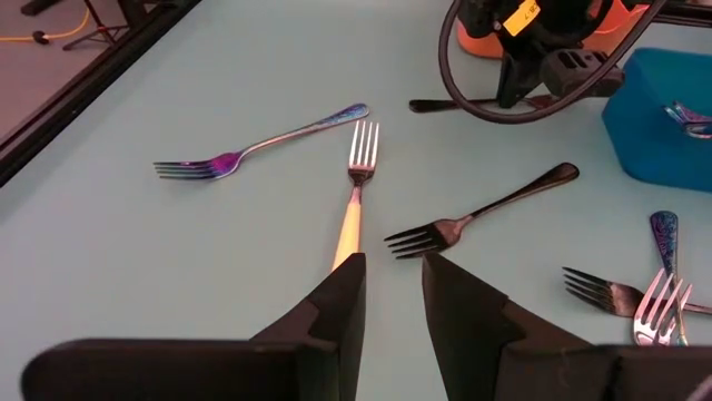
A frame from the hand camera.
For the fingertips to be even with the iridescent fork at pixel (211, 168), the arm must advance 20 centimetres.
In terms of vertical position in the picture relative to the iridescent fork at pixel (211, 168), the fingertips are further down.
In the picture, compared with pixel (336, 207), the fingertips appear lower.
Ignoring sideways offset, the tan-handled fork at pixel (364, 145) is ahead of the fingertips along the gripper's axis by 24 centimetres.
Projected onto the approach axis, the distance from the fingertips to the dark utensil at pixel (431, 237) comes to 16 centimetres.
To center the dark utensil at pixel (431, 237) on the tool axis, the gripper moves 5 centimetres right and 6 centimetres down.
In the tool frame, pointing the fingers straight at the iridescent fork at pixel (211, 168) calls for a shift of 14 centimetres left and 2 centimetres down.
